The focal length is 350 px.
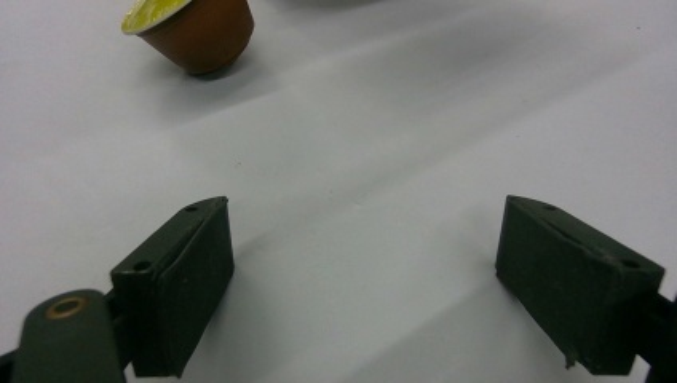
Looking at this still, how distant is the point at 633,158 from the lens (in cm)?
13.0

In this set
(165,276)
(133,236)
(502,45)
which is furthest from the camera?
(502,45)

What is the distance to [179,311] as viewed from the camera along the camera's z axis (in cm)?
6.5

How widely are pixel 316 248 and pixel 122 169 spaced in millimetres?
77

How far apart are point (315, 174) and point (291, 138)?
0.81 inches

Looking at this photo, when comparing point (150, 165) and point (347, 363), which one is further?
point (150, 165)

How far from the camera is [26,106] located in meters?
0.142

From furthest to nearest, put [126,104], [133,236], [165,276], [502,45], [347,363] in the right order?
1. [502,45]
2. [126,104]
3. [133,236]
4. [347,363]
5. [165,276]

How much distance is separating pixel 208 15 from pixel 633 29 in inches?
8.48

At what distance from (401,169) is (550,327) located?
0.067m

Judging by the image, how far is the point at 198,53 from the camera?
137 millimetres

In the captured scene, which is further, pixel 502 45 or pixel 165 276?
pixel 502 45

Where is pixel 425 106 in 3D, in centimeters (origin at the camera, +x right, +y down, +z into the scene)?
(3.7, -3.6, 14.6)

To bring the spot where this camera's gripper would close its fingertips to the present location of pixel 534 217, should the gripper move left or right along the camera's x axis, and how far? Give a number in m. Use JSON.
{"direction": "right", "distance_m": 0.034}

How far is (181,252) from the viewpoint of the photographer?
0.218 feet

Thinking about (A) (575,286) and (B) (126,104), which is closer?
(A) (575,286)

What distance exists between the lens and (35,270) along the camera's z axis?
3.94 inches

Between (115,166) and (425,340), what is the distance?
118 millimetres

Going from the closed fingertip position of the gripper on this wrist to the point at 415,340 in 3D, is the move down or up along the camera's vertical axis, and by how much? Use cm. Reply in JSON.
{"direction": "down", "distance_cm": 3.1}

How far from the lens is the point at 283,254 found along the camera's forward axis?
0.342 ft

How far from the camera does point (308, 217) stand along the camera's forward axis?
0.367 feet

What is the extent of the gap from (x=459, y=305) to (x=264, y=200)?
0.068m

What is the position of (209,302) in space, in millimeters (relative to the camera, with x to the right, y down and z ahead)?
(-29, 25, 78)

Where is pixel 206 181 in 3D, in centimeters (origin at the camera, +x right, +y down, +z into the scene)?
(-4.6, -0.4, 12.0)

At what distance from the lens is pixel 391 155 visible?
0.129 m

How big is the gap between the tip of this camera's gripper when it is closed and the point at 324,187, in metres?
0.018

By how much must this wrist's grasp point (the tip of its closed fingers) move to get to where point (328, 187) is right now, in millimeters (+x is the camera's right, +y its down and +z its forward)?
(-13, -9, 6)
